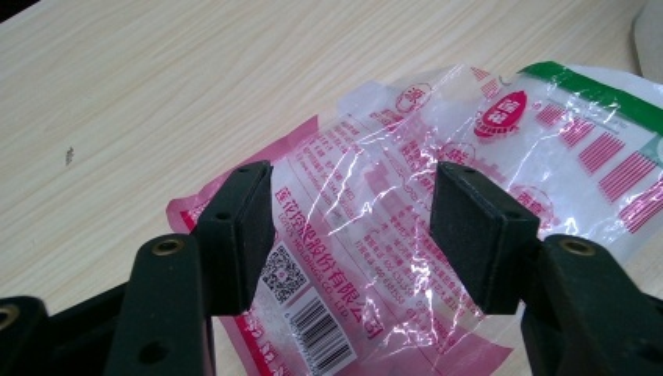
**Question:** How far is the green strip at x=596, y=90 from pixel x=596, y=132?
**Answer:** 23 mm

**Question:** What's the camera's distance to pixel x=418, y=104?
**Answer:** 180 mm

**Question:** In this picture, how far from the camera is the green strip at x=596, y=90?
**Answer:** 151 mm

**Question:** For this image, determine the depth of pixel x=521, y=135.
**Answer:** 157 mm

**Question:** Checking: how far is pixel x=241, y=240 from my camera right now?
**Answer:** 78 mm

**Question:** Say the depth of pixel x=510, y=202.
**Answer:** 80 mm

